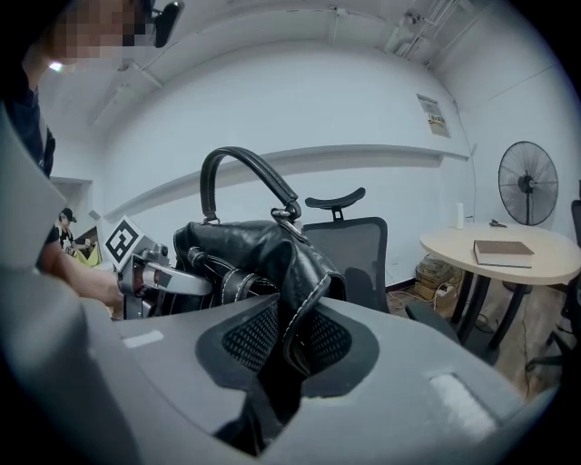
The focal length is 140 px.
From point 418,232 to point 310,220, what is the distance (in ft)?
3.893

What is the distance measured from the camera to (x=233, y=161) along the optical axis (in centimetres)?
99.2

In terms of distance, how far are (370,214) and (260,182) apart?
3.344 ft

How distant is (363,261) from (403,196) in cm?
98.0

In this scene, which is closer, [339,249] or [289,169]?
[339,249]

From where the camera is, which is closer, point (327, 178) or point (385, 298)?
point (385, 298)

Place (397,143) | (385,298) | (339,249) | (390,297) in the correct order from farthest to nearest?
(390,297) → (397,143) → (339,249) → (385,298)

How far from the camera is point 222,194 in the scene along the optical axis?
3.746 feet

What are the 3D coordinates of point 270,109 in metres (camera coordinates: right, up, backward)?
(-0.172, 0.994, -0.910)

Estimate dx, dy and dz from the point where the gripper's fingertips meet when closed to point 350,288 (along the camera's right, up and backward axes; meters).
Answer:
(0.298, -0.231, -0.501)

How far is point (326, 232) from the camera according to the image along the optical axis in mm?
794

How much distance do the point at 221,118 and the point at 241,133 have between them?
28.3 cm

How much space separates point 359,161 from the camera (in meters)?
1.068

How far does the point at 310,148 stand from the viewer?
96.0cm

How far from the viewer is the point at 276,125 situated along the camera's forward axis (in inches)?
36.58

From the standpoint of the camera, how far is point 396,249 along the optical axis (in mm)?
1167

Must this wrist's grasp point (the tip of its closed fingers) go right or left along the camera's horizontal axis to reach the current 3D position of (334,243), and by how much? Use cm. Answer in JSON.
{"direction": "right", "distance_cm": 25.0}

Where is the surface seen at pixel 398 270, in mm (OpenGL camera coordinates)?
(1139, -424, -1199)

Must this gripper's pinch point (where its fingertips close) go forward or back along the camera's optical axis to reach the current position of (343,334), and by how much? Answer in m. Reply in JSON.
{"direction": "back", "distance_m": 0.049}

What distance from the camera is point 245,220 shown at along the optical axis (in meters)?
1.163

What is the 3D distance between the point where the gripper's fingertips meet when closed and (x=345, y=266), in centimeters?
63.6

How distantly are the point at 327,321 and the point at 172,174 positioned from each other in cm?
158.6

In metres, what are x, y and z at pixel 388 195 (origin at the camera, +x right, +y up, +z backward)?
(0.899, 0.318, -1.098)

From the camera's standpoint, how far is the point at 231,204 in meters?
1.150

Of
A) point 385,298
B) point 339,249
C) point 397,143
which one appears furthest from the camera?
point 397,143

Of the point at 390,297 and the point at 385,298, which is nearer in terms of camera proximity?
the point at 385,298

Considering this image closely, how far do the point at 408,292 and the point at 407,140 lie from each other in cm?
150.2
